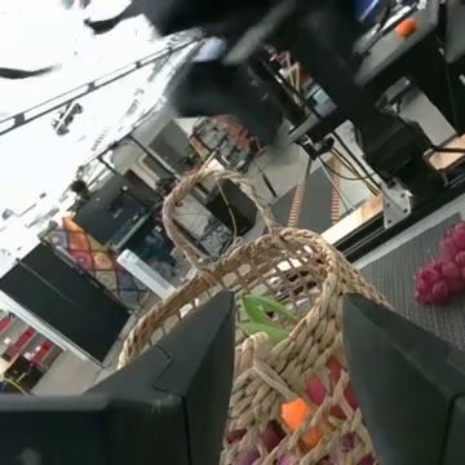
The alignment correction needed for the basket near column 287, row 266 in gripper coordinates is 35 millimeters right and 168 millimeters down.
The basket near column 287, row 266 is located 437 millimeters from the end effector's fingertips.
